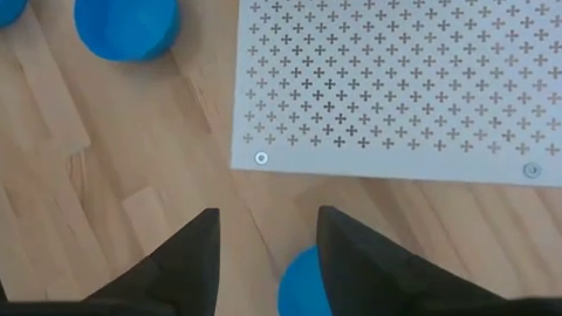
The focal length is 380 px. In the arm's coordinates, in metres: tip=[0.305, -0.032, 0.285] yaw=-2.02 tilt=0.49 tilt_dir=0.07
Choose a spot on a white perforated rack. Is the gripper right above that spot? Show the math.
White perforated rack: pixel (409, 52)
Where the gripper would land: (316, 192)
Error right in the image: about 0.067 m
Error up in the image: about 0.100 m
Image right, in the arm's axes = (cos(yaw), sin(yaw)) = (cos(-2.02), sin(-2.02)) = (-0.434, -0.901)
Image up, in the arm's axes = (-sin(yaw), cos(yaw)) = (0.901, -0.434)
Move = error right * image right + error up * image up = 0.067 * (-0.434, -0.901) + 0.100 * (0.901, -0.434) = (0.061, -0.104) m
New position = tip + move = (0.305, -0.032) + (0.061, -0.104) = (0.366, -0.136) m
Length of the move = sqrt(0.061^2 + (-0.104)^2) = 0.121 m
Lined up (within 0.02 m)? 0.121 >= 0.02, so no
